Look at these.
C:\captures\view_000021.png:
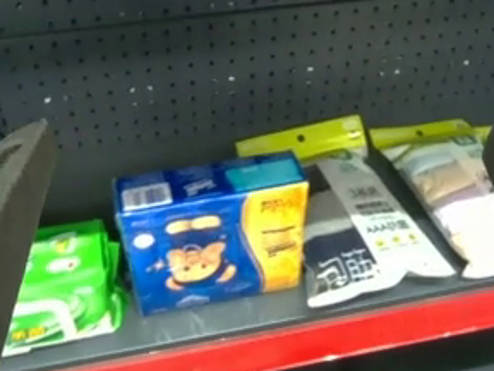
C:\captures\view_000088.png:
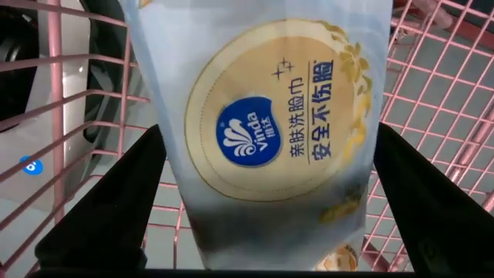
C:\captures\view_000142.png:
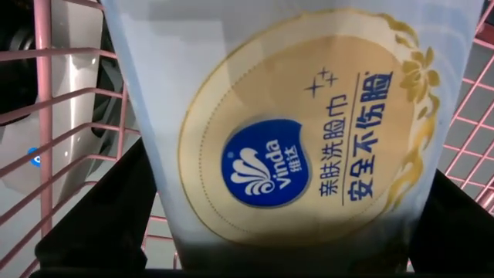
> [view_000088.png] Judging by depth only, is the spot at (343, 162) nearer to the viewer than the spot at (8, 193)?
Yep
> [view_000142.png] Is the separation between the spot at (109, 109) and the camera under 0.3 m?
Nope
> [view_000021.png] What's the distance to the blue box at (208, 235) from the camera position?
That's 0.483 m.
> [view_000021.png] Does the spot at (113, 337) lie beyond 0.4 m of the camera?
Yep
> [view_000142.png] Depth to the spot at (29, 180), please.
I'd estimate 0.585 m.
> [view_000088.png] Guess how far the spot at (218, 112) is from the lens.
Looks like 0.073 m.
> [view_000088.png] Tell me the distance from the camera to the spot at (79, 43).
Looks like 0.505 m.
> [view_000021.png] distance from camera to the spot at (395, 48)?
Maybe 0.660 m.
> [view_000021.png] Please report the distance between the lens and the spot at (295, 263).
It's about 0.540 m away.
